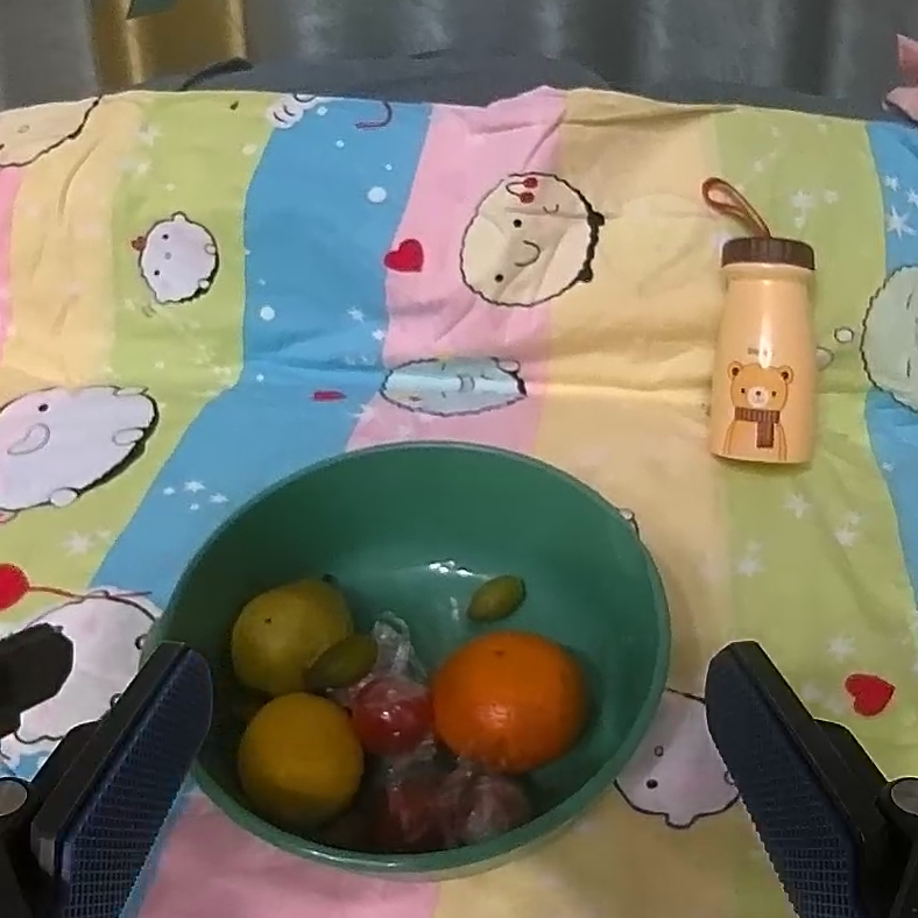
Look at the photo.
- For my lab report, what is the width of the orange at <509, 696>? Answer in a sentence.
- To grasp the orange at <509, 696>, the gripper must open about 6.3 cm.
- ok so the green bowl at <405, 528> and the yellow fruit at <302, 758>, which one is further away from the camera in this shot
Answer in a sentence.
- Of the green bowl at <405, 528> and the yellow fruit at <302, 758>, the one farther from the camera is the green bowl.
- If I'm looking through this camera, how far away is the orange at <509, 696>? Answer in a sentence.
- Along the camera's viewing axis, the orange at <509, 696> is 27.5 cm out.
